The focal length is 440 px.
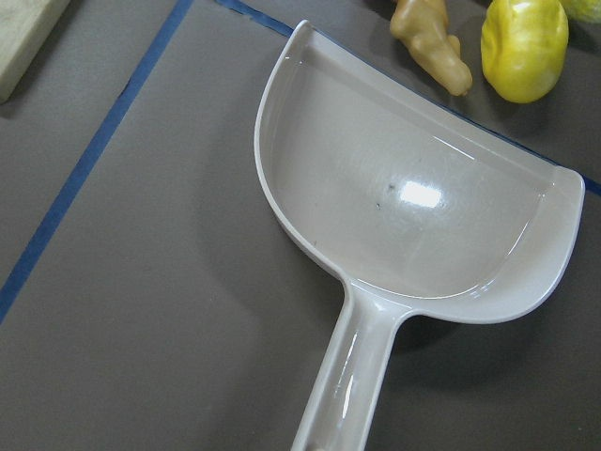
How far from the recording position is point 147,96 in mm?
294

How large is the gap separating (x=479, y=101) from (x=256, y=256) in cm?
21.2

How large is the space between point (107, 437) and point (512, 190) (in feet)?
1.039

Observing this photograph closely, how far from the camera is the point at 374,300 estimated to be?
0.768 feet

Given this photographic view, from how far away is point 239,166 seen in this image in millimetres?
295

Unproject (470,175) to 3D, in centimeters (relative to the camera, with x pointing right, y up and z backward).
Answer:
(12.6, 3.9, -32.4)

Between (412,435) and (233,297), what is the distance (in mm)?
145

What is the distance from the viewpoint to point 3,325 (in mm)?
251

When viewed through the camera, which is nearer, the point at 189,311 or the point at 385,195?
the point at 189,311

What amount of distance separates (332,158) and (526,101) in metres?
0.157

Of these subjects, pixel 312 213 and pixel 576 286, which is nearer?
pixel 312 213

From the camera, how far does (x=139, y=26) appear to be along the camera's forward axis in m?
0.303

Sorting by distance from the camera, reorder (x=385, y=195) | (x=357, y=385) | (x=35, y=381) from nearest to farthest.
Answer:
(x=357, y=385)
(x=35, y=381)
(x=385, y=195)

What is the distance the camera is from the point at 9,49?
0.270 metres

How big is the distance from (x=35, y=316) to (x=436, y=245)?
0.259m

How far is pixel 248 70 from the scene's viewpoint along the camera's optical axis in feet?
1.019

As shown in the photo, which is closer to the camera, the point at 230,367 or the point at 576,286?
the point at 230,367

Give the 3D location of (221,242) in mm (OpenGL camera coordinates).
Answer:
(-52, -10, -283)

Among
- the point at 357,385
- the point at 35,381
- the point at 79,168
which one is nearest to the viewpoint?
the point at 357,385

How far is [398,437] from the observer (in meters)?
0.277

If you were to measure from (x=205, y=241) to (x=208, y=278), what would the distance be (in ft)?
0.078

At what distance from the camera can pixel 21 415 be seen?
243mm

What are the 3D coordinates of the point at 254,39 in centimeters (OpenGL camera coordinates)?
(-3.4, 13.6, -31.6)
